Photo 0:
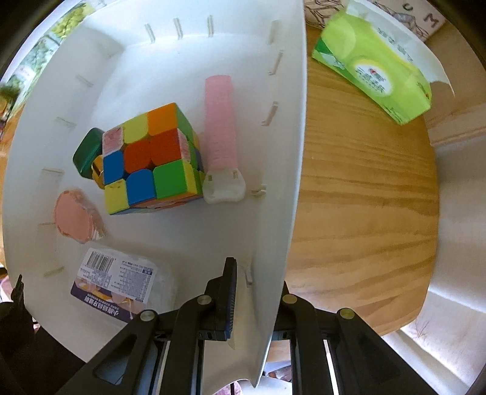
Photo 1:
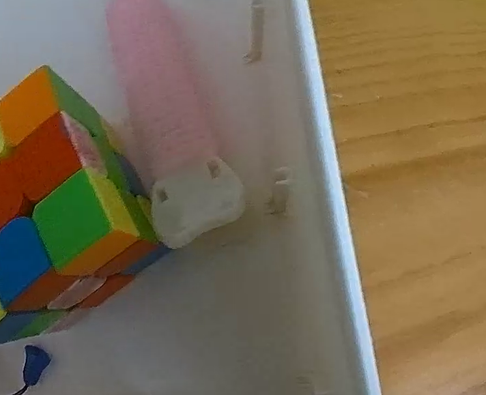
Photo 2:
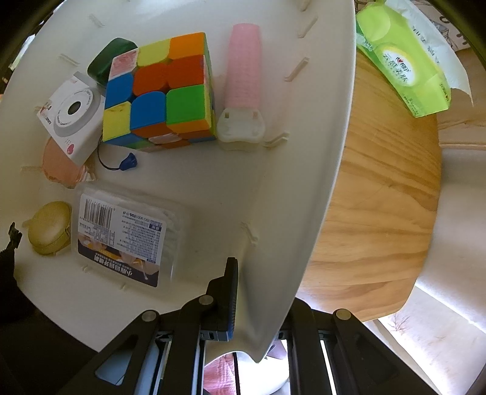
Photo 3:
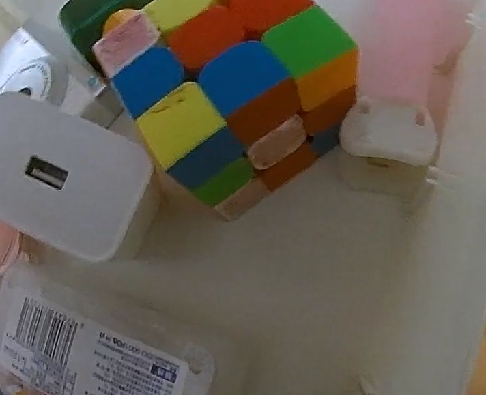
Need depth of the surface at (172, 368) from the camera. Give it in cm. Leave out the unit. 12.3
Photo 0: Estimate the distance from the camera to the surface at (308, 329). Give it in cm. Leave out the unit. 6.3
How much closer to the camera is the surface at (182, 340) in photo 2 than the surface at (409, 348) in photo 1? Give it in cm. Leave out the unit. 9.3
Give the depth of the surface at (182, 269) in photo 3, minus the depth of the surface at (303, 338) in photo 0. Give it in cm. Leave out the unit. 7.8
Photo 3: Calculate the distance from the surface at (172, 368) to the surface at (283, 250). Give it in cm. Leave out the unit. 5.1
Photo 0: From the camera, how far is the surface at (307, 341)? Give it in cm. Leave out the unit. 5.7
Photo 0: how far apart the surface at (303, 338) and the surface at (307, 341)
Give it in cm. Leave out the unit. 0.2
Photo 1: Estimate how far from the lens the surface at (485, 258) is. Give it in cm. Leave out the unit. 15.3
